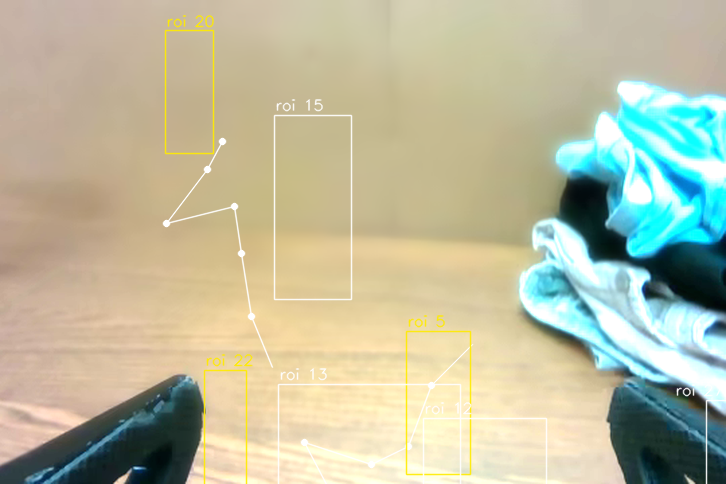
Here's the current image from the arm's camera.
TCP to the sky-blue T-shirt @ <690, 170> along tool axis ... 25 centimeters.
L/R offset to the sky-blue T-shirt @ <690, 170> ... Right by 21 centimeters.
